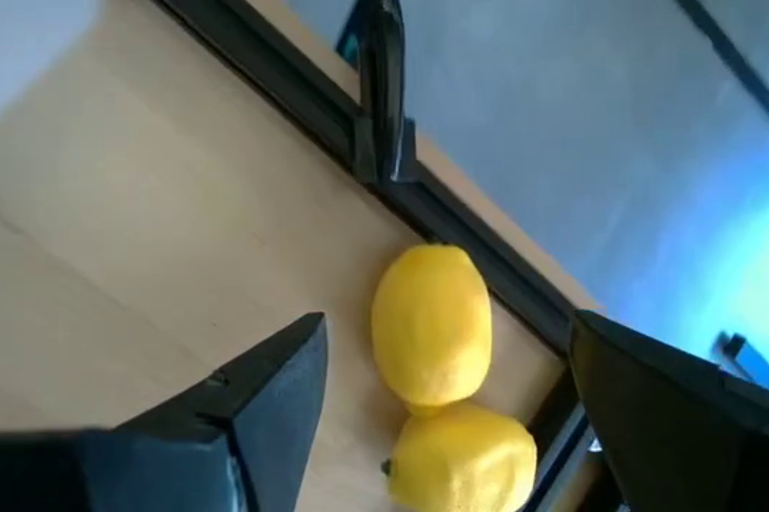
lens-to-lemon @ column 432, row 302 distance (cm): 18.3
the lemon @ column 432, row 302 width, estimated (cm): 4.9
